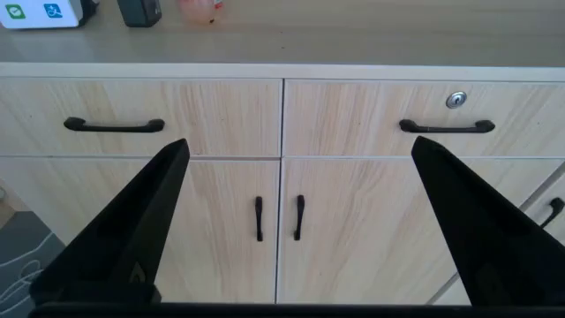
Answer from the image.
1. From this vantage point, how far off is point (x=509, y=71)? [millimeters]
361 mm
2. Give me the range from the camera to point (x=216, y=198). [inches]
20 in
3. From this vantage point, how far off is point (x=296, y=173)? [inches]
19 in
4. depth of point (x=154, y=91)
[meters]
0.35 m
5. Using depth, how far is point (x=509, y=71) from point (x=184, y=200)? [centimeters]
52 cm
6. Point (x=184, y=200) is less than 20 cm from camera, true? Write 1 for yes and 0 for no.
0
